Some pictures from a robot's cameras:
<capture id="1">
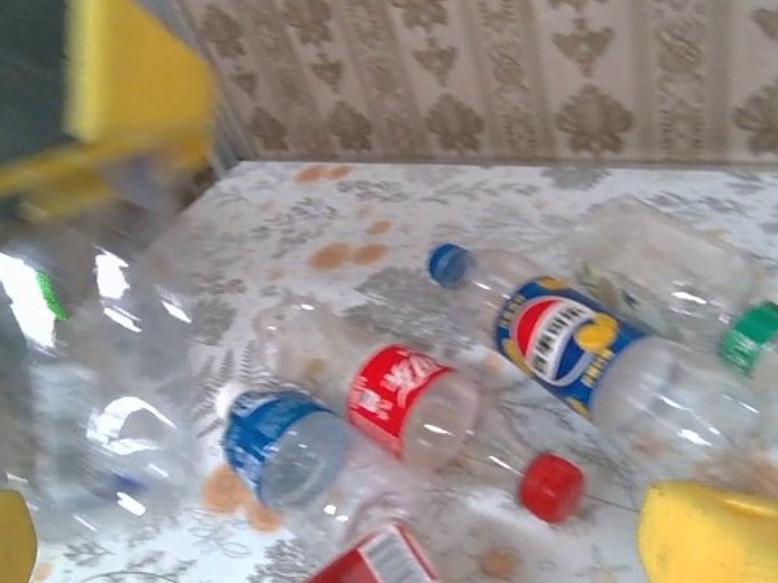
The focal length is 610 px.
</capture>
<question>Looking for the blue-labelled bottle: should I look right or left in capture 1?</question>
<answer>right</answer>
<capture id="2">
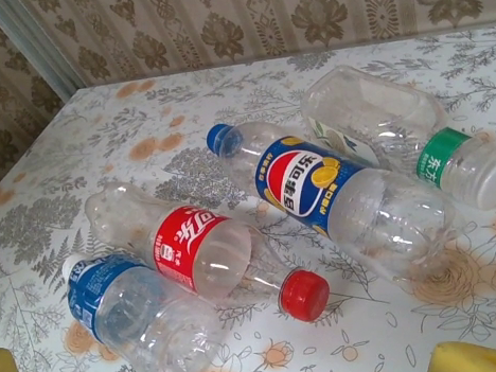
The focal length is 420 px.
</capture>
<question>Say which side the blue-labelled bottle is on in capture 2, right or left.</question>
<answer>left</answer>
